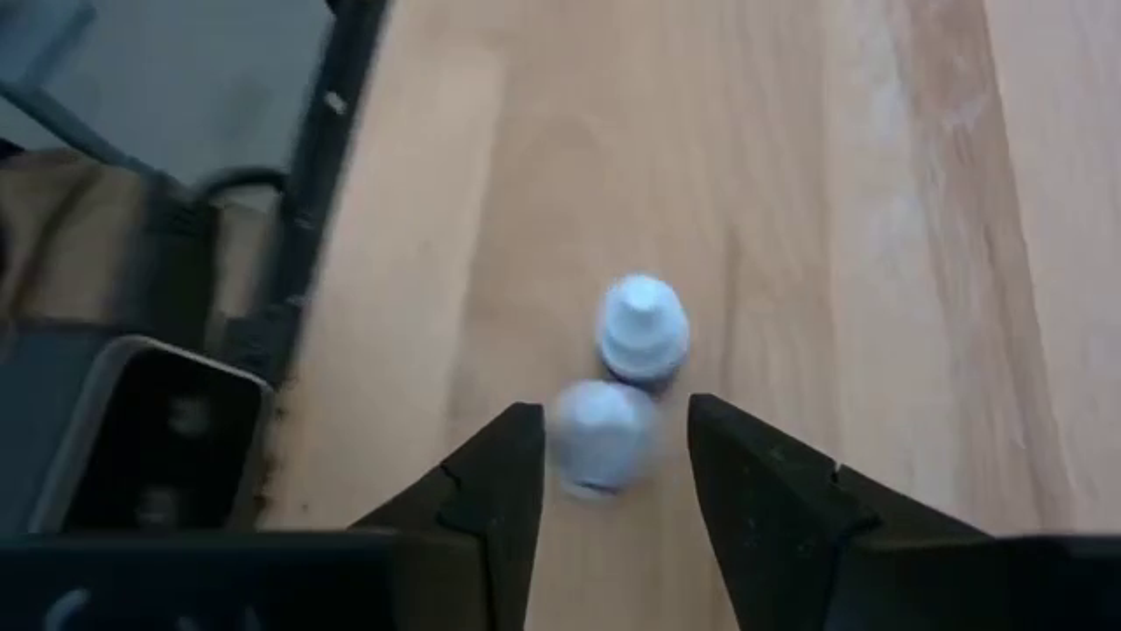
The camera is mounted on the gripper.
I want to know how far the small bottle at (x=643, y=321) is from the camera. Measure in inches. 3.9 inches, roughly.
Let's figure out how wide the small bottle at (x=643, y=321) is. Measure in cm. Approximately 1.8 centimeters.
